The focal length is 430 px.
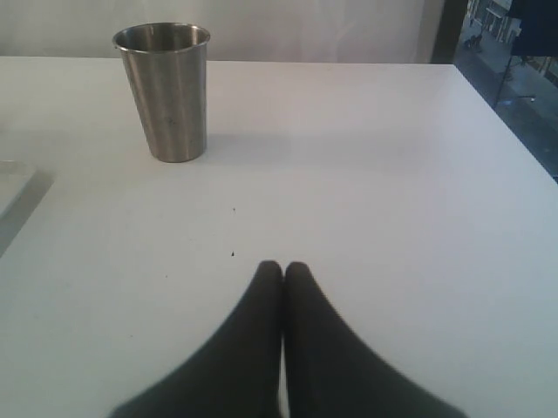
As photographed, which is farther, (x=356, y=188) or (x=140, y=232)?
(x=356, y=188)

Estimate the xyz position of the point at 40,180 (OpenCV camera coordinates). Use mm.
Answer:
(-236, -10, 432)

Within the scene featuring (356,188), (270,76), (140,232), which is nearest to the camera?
(140,232)

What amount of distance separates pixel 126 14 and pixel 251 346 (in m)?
0.780

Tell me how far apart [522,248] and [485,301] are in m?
0.075

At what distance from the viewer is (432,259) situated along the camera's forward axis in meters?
0.341

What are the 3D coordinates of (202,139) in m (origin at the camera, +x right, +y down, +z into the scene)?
(-0.081, -0.055, 0.464)

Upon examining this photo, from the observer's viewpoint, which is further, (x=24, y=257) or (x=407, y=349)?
(x=24, y=257)

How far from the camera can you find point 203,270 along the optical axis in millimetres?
332

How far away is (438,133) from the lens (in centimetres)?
51.5

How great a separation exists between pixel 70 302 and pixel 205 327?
0.330 feet

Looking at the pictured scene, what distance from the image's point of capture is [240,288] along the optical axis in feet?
1.040

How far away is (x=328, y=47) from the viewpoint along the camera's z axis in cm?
76.4

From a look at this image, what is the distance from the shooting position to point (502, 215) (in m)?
0.387

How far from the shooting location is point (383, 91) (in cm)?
62.2

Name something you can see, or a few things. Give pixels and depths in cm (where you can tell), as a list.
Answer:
- tumbler (166, 91): 39.8 cm
- tray (10, 188)

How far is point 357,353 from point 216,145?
43.2 cm

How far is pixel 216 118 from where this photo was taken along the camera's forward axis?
0.548 metres
